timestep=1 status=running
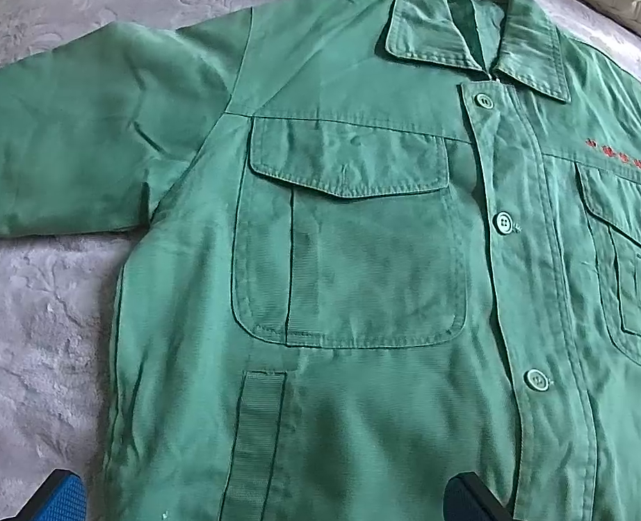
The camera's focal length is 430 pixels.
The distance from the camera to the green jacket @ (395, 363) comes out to 0.225 m.
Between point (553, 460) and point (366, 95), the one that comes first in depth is point (553, 460).
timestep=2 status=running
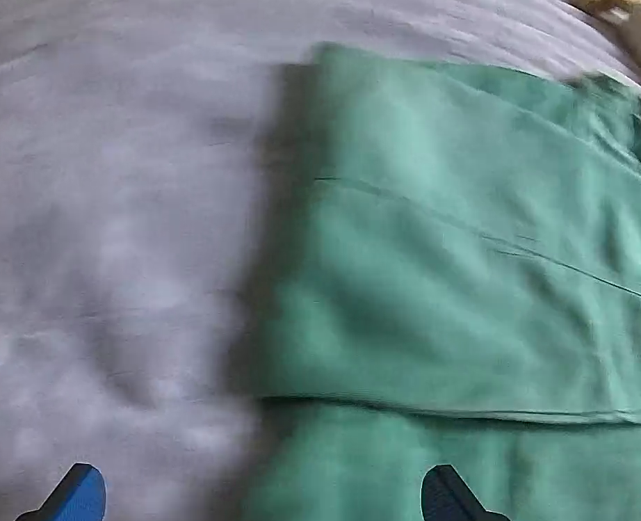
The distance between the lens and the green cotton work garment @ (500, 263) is 0.175 m.
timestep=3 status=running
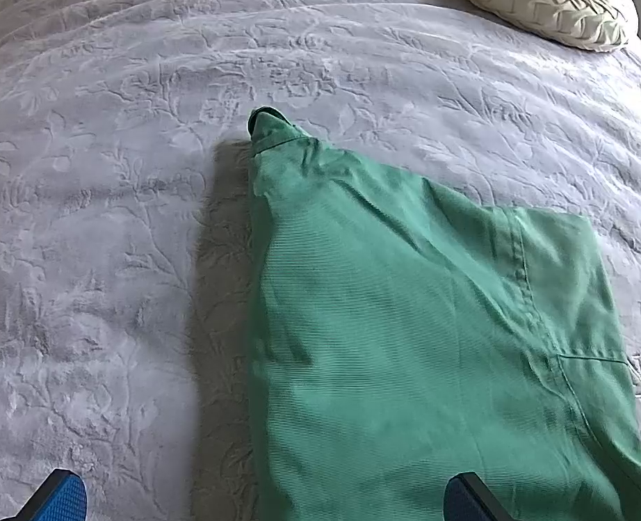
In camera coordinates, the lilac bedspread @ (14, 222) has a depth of 0.326 m.
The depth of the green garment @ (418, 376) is 0.237 m.
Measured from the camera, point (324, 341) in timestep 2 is 0.153 m away.
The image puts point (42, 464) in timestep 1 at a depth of 0.201 m.
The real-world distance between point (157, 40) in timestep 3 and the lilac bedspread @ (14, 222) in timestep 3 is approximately 0.290 m.
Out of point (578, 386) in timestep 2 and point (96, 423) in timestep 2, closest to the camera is point (96, 423) in timestep 2.
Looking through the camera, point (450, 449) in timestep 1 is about 0.196 m away.
